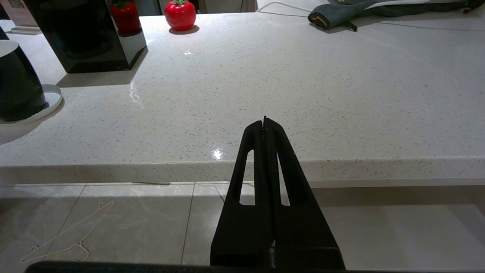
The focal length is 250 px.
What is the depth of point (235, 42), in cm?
52.1
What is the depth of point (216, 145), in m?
0.302
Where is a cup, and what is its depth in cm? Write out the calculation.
Pixel: (22, 99)
Edges: (23, 52), (23, 118)
Size in pixels = 118 - 52 = 66 px
Real size ≈ 9.5 cm
Depth = focal length · real size / size in pixels = 250 · 9.5 / 66 = 36.0 cm
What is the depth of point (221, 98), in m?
0.376
